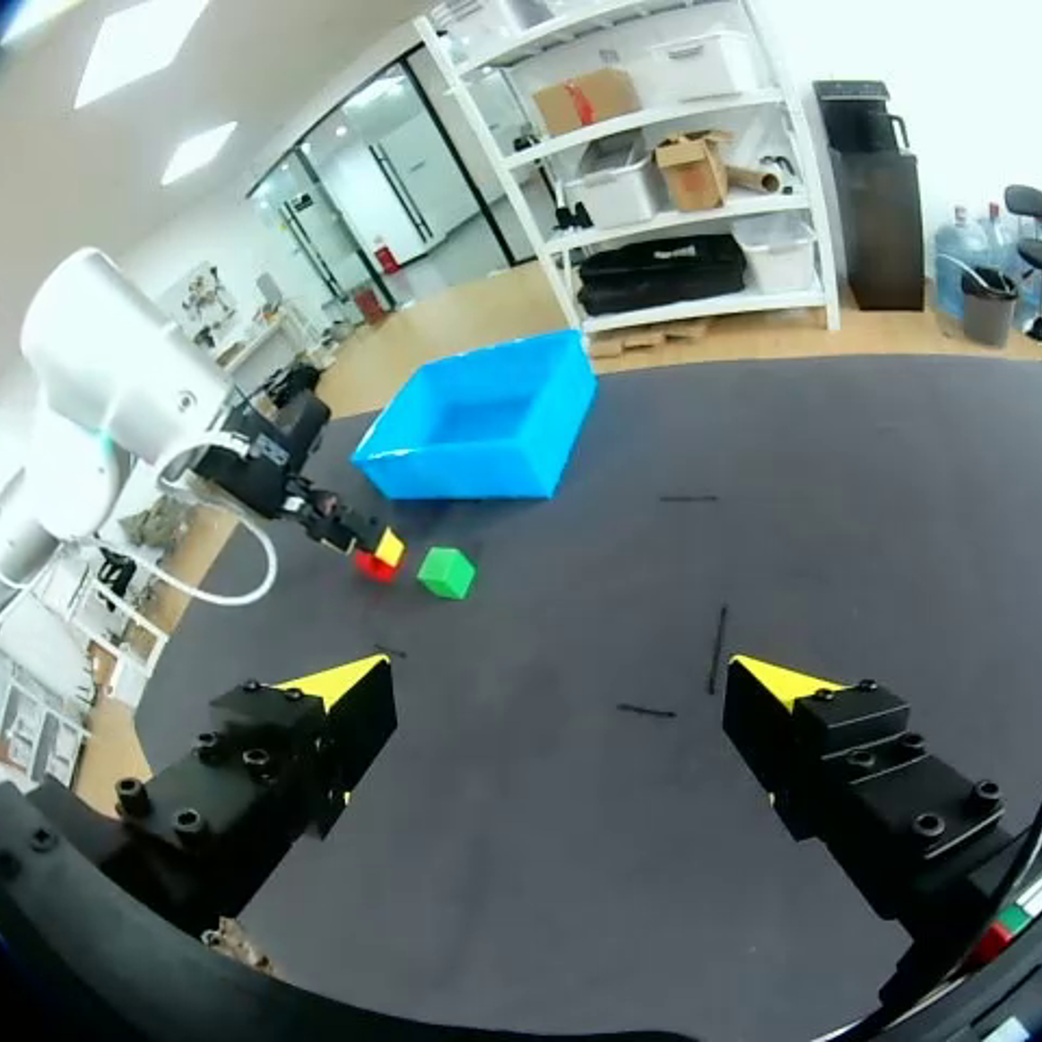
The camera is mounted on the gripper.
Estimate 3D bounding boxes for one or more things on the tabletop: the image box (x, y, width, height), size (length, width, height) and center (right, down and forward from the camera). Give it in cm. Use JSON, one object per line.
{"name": "green cube", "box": [417, 547, 58, 52], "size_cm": [3.3, 3.2, 2.8], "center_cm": [-6.0, 4.6, 37.7]}

